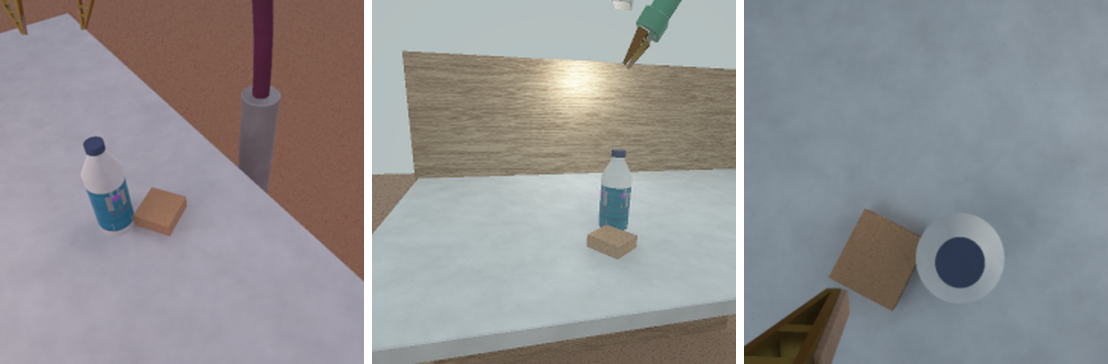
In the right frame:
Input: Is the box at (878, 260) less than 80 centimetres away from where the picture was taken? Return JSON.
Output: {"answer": true}
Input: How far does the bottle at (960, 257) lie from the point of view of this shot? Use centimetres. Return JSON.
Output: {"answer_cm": 26.2}
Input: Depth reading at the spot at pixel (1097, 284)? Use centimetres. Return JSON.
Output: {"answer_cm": 42.8}
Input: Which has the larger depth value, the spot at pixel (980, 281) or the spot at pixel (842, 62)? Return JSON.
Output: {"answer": "spot at pixel (842, 62)"}
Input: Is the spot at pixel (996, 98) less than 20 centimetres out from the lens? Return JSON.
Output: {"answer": false}
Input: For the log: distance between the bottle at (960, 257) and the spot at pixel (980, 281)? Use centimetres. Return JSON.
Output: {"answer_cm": 3.9}
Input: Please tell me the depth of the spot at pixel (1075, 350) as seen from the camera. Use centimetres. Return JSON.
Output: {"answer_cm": 42.3}
